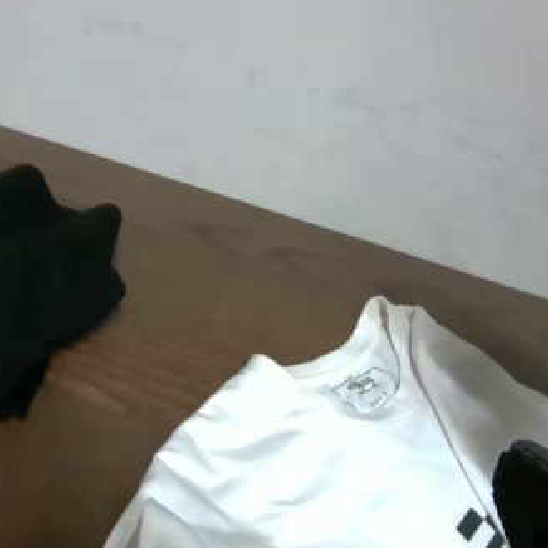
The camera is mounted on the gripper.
From the end effector fingertips to the white fabric at column 319, row 477 it is nine inches.
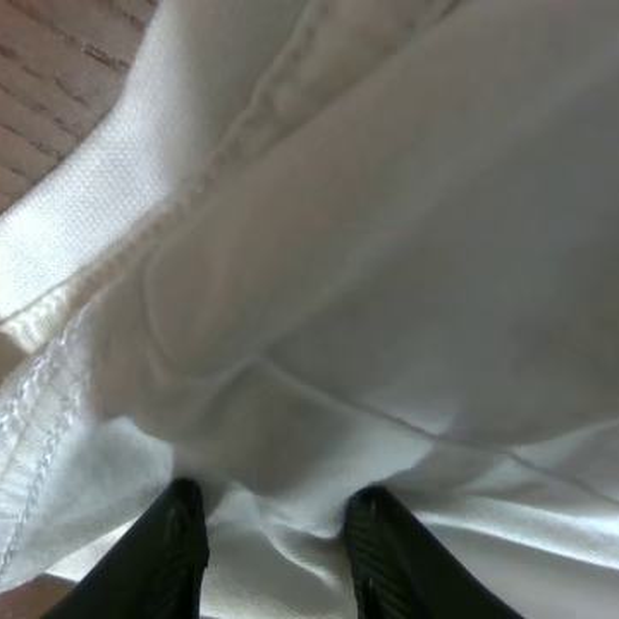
From the end effector fingertips to the white fabric at column 413, row 255 it is two inches.
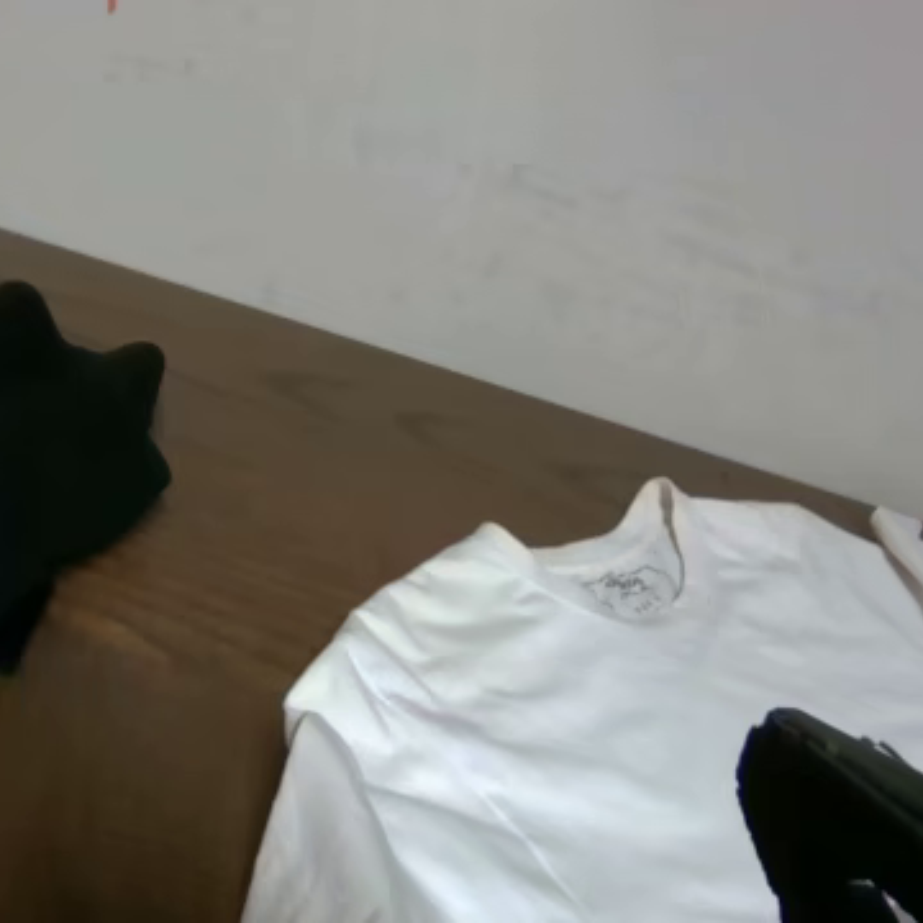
From the end effector fingertips to the white fabric at column 529, row 703 it is eleven inches.
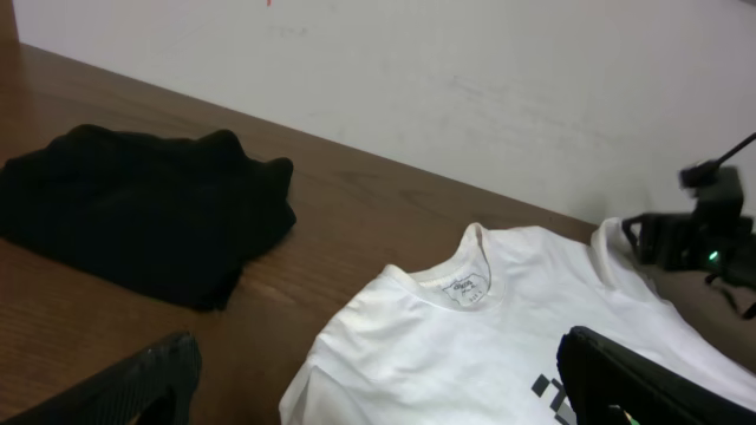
From the end effector fingertips to the white fabric at column 431, row 354 it is nine inches.
